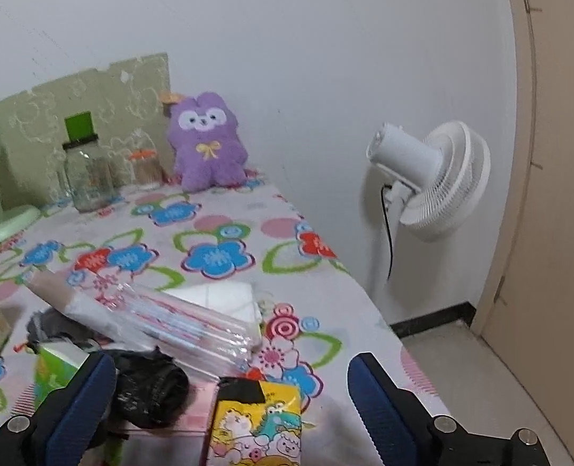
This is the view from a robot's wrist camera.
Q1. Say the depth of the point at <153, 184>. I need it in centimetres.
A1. 62.4

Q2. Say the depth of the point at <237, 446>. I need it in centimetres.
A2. 13.5

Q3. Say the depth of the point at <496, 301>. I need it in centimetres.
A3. 107.4

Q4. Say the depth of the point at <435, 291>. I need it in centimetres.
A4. 113.6

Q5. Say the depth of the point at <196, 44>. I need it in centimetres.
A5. 60.0

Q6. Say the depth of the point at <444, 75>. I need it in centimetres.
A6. 78.7

